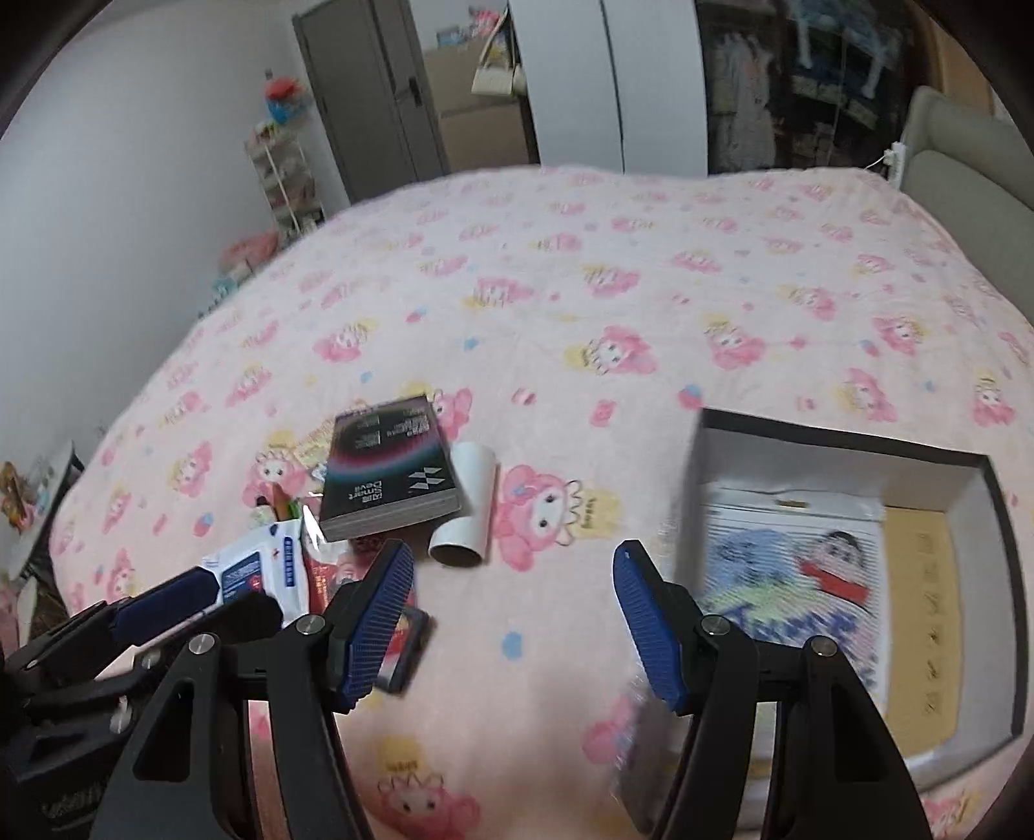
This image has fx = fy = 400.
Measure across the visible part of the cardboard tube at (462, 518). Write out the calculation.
Actual size ≈ 10.3 cm
Opposite edges: (455, 567), (475, 443)
Size in pixels = √((475 − 455)² + (567 − 443)²) = 126 px
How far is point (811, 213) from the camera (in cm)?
58.5
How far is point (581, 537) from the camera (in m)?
0.286
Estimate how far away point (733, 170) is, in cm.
127.7
